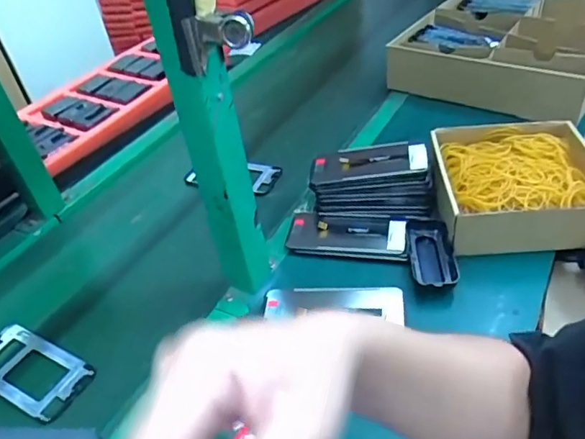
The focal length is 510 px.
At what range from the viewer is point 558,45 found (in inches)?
34.49

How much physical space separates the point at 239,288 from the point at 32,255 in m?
0.379

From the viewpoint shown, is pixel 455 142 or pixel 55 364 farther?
pixel 455 142

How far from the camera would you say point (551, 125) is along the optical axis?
0.722 meters

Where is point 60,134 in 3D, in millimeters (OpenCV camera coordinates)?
(-418, -152, 912)

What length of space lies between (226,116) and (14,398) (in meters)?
0.399

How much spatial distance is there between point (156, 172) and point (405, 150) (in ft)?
1.242

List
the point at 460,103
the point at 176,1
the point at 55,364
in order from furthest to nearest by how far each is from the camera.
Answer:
the point at 460,103, the point at 55,364, the point at 176,1

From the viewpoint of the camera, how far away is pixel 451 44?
37.51 inches

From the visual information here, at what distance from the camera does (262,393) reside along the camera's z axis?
202 millimetres

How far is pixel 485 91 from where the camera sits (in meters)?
0.893

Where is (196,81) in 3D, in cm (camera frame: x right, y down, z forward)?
(-8.3, -12.0, 44.2)

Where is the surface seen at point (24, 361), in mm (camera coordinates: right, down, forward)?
(-324, 172, 613)

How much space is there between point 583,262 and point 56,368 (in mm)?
658

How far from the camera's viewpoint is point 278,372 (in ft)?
0.714

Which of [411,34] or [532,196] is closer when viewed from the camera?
[532,196]

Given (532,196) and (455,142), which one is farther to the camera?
(455,142)

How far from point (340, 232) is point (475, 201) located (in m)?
0.177

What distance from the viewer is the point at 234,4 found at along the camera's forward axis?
1318 millimetres

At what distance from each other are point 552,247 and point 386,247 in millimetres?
204

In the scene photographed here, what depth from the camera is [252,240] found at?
1.936 ft

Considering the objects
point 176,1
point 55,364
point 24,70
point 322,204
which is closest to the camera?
point 176,1

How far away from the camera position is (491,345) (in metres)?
0.369
